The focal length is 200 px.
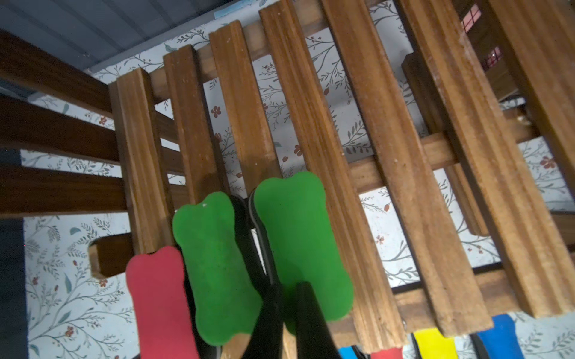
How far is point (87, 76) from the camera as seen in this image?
14.3 centimetres

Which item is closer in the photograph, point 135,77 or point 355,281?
point 355,281

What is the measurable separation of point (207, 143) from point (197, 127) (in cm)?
1.3

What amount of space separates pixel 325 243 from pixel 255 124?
7.9 centimetres

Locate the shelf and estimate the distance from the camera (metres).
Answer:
[404,161], 0.112 metres

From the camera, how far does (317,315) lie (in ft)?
0.236

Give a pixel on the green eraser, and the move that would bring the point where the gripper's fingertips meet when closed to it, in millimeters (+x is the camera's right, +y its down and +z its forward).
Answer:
(300, 236), offset (7, -23, 7)

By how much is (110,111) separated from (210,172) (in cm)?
9.7

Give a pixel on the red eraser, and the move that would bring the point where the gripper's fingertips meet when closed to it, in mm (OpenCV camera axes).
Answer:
[159,298], offset (-71, 11, 15)

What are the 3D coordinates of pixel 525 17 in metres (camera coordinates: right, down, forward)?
(0.128, -0.082, 0.108)

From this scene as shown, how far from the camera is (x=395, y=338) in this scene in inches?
4.11

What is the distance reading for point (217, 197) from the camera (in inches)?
4.33

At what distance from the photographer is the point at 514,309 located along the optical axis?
0.101 m

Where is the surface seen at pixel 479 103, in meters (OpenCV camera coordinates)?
(0.103, -0.038, 0.108)

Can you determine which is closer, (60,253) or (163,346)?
(163,346)

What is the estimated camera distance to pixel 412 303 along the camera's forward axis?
11.0 cm

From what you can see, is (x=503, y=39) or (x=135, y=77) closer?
(x=503, y=39)

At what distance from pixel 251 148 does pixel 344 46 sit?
8.2 cm

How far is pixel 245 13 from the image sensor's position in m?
0.317

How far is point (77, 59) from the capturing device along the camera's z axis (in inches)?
14.63
